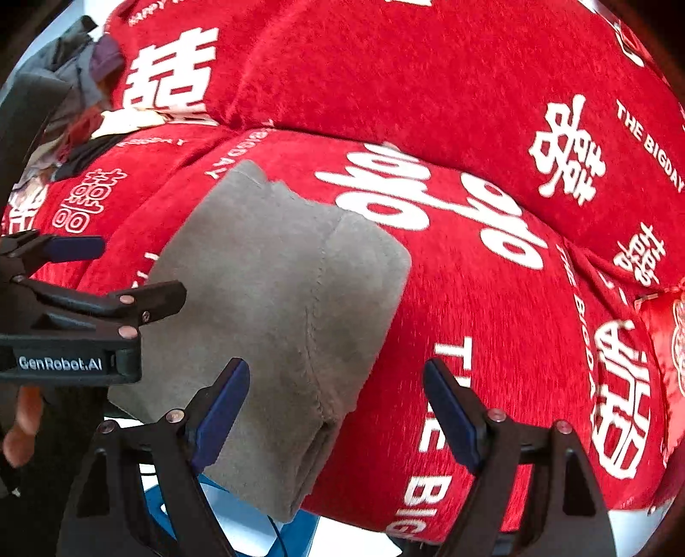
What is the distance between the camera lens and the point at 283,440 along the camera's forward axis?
14.3cm

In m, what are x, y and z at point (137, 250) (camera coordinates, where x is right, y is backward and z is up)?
(-0.249, -0.258, 0.051)

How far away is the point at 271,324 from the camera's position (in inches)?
7.19

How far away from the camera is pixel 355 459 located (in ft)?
0.606

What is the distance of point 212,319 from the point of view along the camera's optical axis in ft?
0.592

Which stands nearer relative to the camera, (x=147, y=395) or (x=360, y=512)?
(x=147, y=395)

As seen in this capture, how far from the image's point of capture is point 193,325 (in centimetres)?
17.6

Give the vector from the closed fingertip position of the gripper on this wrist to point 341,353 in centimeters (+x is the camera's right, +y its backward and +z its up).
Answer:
(0.2, -4.6, -0.5)

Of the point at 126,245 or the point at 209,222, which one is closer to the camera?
the point at 209,222

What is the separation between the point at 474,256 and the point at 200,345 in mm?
301

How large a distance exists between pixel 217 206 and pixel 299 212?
0.085m

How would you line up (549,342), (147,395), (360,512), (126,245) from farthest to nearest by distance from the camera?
1. (126,245)
2. (549,342)
3. (360,512)
4. (147,395)

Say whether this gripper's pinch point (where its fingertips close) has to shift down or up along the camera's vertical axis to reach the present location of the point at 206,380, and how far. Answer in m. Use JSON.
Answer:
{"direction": "down", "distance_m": 0.025}

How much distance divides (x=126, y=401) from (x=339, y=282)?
21.0 cm

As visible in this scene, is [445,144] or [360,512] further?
[445,144]

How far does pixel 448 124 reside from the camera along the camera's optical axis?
324 millimetres

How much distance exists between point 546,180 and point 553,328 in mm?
260

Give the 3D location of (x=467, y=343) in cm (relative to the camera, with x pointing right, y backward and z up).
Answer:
(12.3, -22.4, -4.9)

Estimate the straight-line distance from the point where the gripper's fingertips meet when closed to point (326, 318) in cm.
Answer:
6.1

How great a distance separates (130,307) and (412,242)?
27.0 centimetres

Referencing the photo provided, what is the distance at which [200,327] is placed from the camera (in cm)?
17.6

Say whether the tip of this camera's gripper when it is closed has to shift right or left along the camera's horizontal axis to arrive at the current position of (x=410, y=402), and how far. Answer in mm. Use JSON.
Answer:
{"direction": "right", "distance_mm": 60}

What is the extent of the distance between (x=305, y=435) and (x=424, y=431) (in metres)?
0.107

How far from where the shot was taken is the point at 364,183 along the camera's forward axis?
0.344m

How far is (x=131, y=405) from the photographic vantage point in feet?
0.501

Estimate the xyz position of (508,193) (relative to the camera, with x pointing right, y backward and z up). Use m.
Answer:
(0.311, -0.378, 0.178)

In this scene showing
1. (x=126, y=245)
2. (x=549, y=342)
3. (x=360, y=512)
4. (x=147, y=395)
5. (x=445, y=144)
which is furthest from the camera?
(x=445, y=144)
